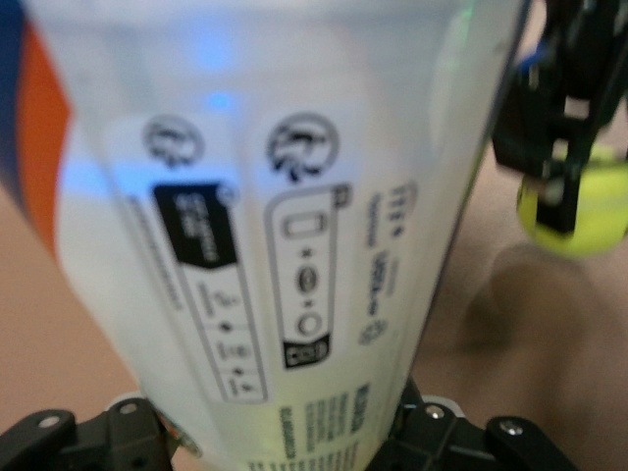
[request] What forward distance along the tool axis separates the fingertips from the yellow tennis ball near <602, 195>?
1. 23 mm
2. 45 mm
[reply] 2. 45 mm
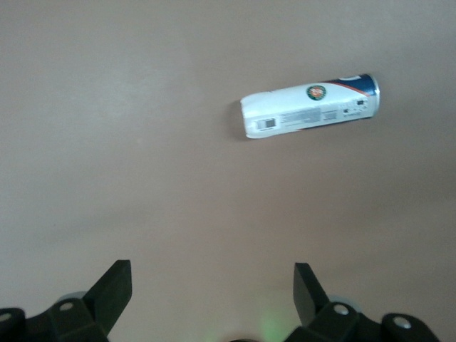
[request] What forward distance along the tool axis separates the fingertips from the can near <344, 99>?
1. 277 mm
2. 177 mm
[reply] 1. 277 mm
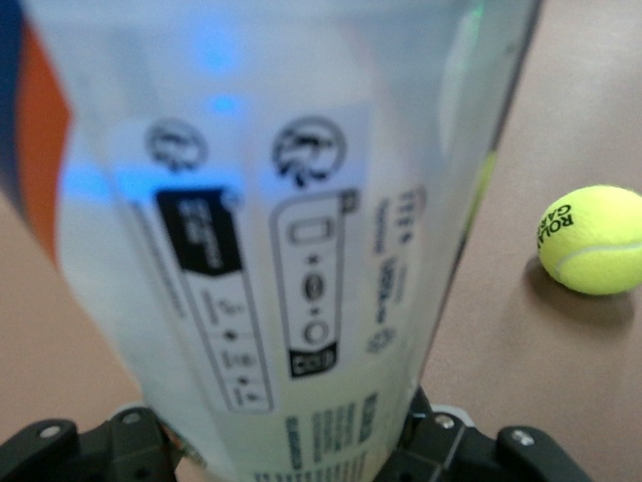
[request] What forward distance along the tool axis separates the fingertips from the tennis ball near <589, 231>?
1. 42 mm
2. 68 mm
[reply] 2. 68 mm
